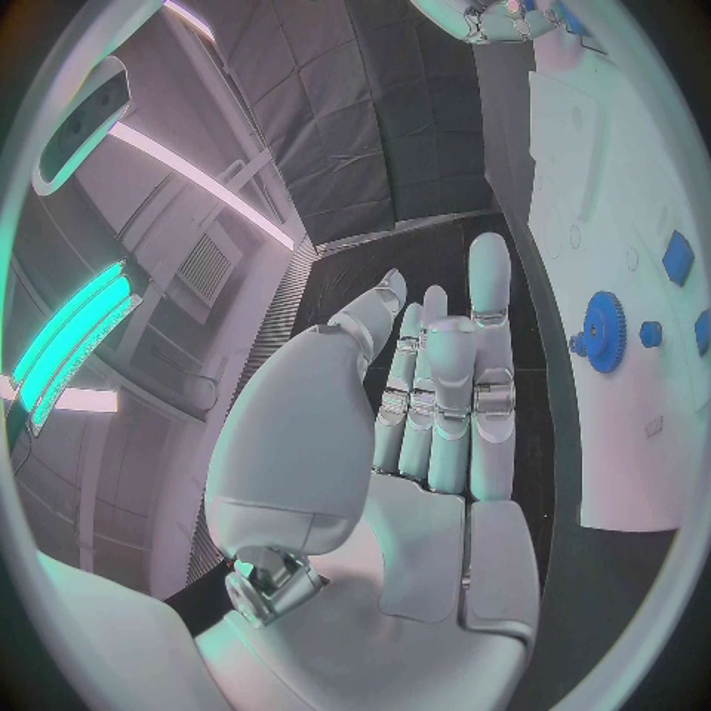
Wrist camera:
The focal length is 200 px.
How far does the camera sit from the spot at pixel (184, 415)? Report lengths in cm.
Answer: Its depth is about 126.1 centimeters.
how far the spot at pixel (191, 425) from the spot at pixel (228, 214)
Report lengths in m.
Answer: Estimated: 1.613 meters.
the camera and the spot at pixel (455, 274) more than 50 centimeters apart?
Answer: yes
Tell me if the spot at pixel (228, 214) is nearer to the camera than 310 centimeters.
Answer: yes
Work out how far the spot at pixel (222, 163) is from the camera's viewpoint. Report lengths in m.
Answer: Depth: 1.605 meters.
